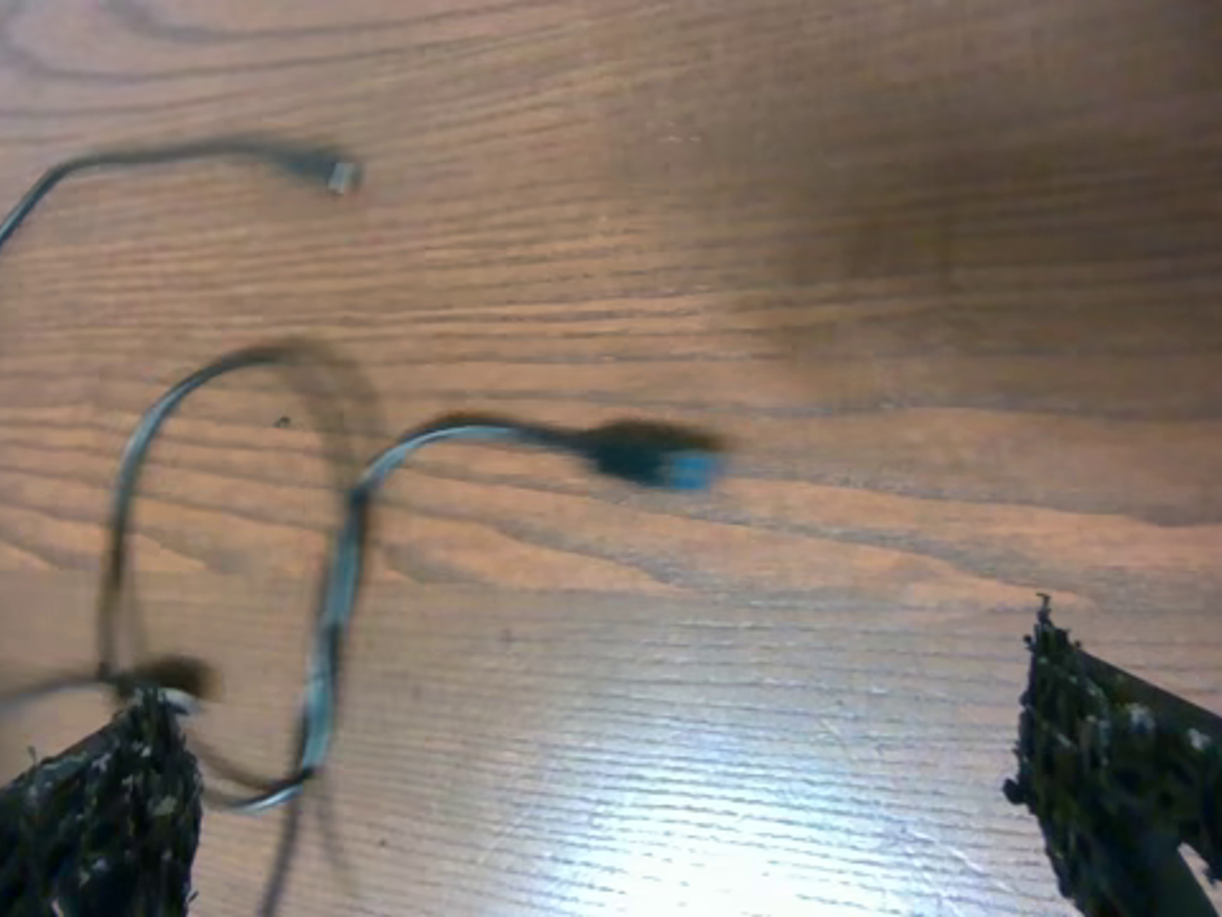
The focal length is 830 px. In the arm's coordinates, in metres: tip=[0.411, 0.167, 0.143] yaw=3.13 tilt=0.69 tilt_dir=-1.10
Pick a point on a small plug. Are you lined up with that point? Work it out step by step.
Small plug: at (665, 457)
Going straight down, the gripper lands at: (774, 663)
Error right in the picture ≈ -0.031 m
Error up in the picture ≈ 0.060 m
Picture right, in the arm's axes = (cos(yaw), sin(yaw)) = (cos(3.13), sin(3.13)) = (-1.000, 0.012)
Picture up, in the arm's axes = (-sin(yaw), cos(yaw)) = (-0.012, -1.000)
Move = error right × picture right + error up × picture up = -0.031 × (-1.000, 0.012) + 0.060 × (-0.012, -1.000) = (0.030, -0.060) m
Goal = tip + move = (0.411, 0.167) + (0.030, -0.060) = (0.441, 0.107) m
Distance to move = √(0.030² + (-0.060)²) = 0.067 m
Lined up (within 0.02 m)? 0.067 ≥ 0.02, so no
